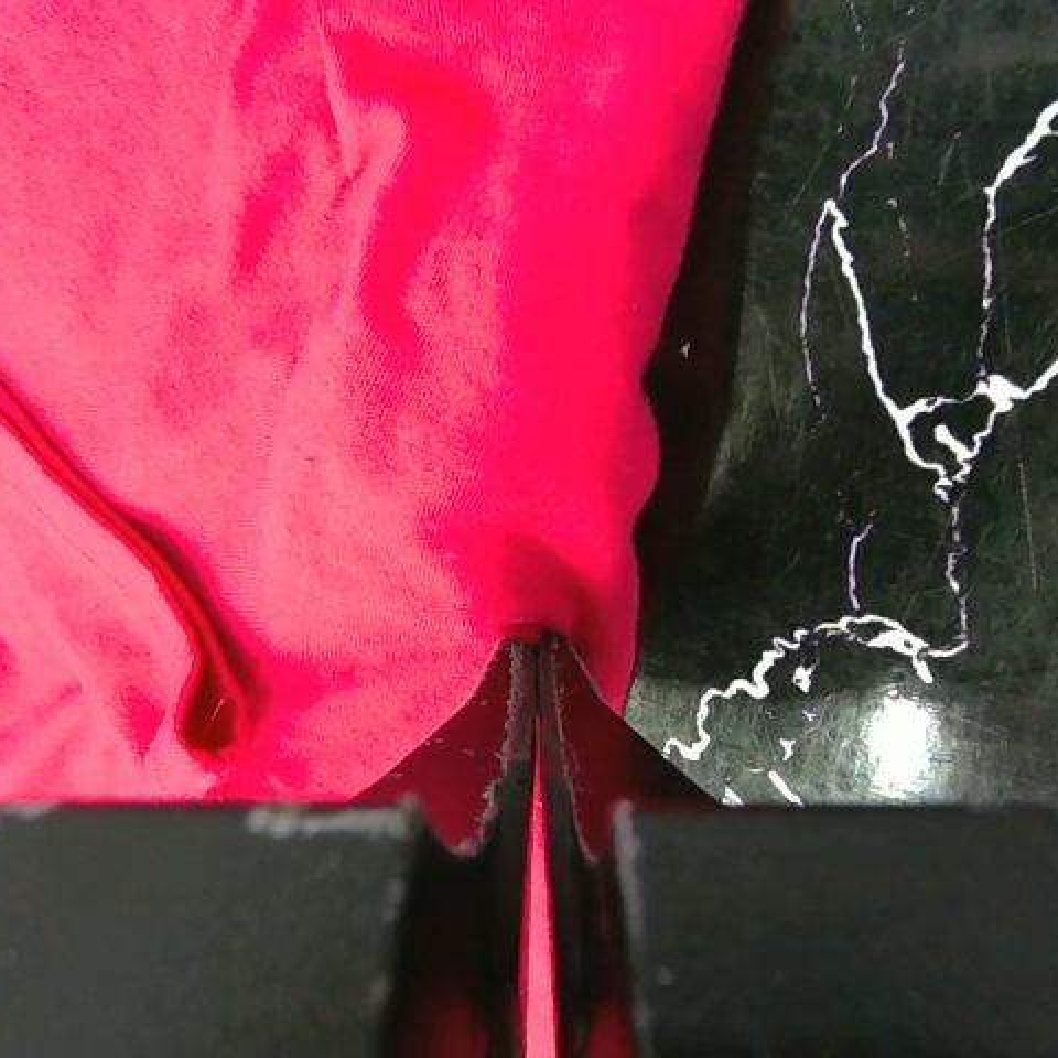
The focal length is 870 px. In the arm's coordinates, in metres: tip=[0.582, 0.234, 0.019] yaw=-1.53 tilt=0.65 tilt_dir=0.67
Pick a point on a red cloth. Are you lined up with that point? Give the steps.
Red cloth: at (245, 314)
Where the gripper would land if it went straight down: (543, 643)
Error right in the image ≈ -0.054 m
Error up in the image ≈ 0.055 m
Image right, in the arm's axes = (cos(yaw), sin(yaw)) = (cos(-1.53), sin(-1.53)) = (0.041, -0.999)
Image up, in the arm's axes = (-sin(yaw), cos(yaw)) = (0.999, 0.041)
Move = error right · image right + error up · image up = -0.054 · (0.041, -0.999) + 0.055 · (0.999, 0.041) = (0.053, 0.056) m
New position = tip + move = (0.582, 0.234) + (0.053, 0.056) = (0.635, 0.290) m
Distance to move = √(0.053² + 0.056²) = 0.077 m
Lined up (within 0.02 m)? 0.077 ≥ 0.02, so no
